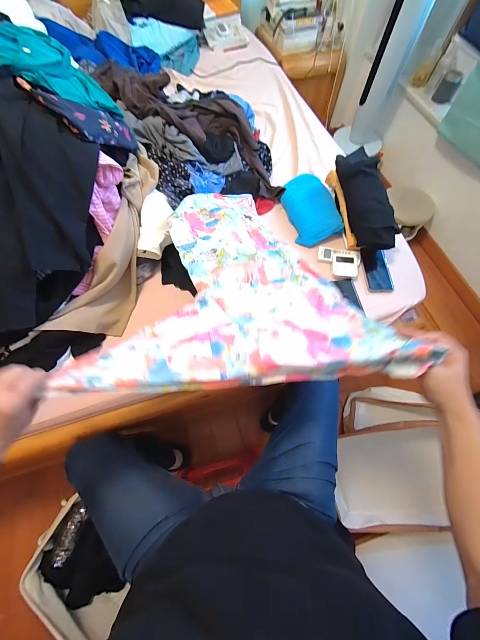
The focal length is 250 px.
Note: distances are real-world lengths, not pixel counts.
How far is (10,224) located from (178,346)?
44.1cm

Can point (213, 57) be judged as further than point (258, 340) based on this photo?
Yes

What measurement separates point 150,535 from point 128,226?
72.7 cm

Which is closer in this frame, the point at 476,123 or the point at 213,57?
the point at 476,123

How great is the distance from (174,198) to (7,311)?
527 millimetres

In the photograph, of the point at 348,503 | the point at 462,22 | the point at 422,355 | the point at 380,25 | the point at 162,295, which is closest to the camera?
the point at 422,355

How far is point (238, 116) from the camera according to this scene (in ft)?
2.868

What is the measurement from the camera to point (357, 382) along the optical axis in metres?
1.098

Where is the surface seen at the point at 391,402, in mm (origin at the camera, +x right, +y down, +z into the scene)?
(611, 334, 1012)

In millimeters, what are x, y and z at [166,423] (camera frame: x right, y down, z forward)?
(-324, 458, 1112)

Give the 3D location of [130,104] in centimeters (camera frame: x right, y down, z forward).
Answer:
(-34.4, -68.0, 79.0)

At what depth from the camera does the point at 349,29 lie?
53.53 inches

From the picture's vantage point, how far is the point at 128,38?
114.3 centimetres

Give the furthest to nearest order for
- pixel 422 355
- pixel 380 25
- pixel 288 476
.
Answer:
pixel 380 25
pixel 288 476
pixel 422 355

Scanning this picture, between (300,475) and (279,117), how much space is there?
133.2cm

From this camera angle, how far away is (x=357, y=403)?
109.8cm

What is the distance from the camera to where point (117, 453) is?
61.0 cm

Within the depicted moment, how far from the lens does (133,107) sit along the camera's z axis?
0.792 metres

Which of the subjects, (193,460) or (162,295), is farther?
(193,460)

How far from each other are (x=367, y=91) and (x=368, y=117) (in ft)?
0.405

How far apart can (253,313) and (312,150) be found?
0.891 meters

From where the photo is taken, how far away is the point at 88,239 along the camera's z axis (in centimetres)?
62.7

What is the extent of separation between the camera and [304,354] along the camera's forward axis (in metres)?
0.421
